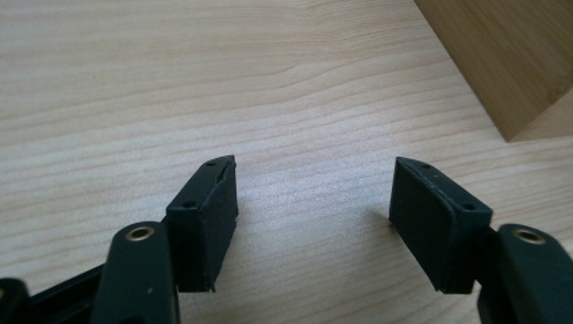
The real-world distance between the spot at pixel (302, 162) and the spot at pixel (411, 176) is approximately 4.8 cm.
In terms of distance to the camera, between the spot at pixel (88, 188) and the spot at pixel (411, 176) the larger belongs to the spot at pixel (88, 188).
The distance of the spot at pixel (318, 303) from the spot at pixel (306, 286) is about 0.6 cm.
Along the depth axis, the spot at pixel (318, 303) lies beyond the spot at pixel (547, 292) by 4.6 cm.
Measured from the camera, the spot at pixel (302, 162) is 12.0 cm away.
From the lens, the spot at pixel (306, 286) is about 9.6 cm away.
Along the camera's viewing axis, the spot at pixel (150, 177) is 11.4 cm out.
